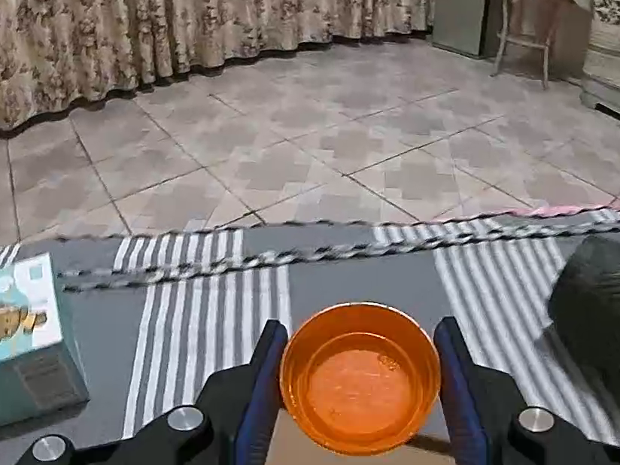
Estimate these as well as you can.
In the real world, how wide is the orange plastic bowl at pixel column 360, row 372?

0.037 metres

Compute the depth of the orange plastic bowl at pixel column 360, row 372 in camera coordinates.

0.108 metres

